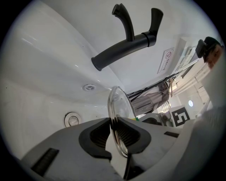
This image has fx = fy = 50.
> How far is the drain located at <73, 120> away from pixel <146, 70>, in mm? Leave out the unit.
501
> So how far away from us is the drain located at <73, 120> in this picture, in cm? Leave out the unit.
13.1
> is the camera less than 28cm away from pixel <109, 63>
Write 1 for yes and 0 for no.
1
